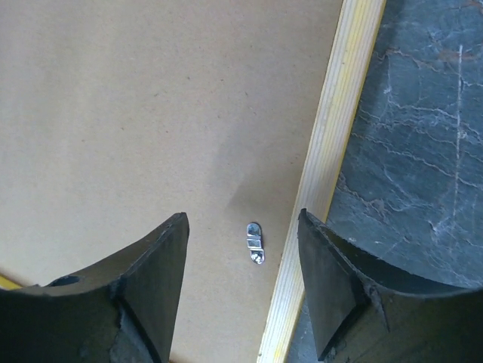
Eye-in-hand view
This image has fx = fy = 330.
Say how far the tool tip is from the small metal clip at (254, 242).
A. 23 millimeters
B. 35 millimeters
B. 35 millimeters
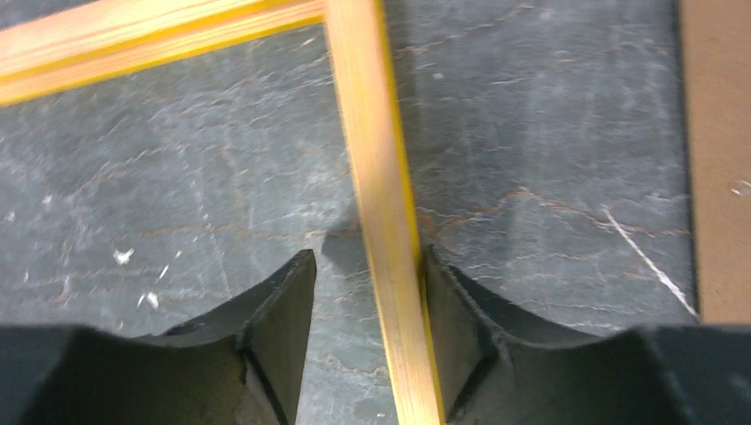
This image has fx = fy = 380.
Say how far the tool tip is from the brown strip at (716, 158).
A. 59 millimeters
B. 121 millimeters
B. 121 millimeters
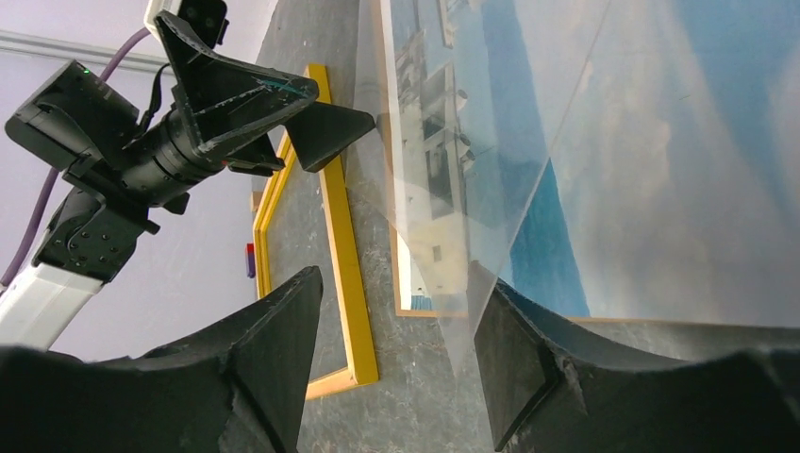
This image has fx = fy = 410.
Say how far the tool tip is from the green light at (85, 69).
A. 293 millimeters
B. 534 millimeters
A. 293 millimeters
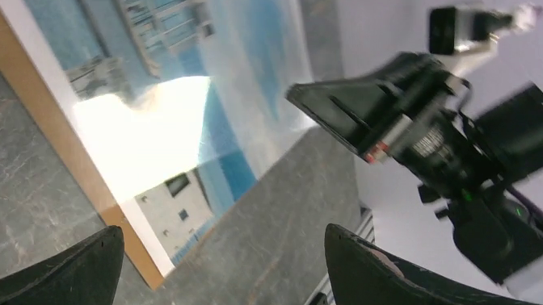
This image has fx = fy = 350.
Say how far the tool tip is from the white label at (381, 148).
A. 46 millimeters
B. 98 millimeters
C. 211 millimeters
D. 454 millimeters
C. 211 millimeters
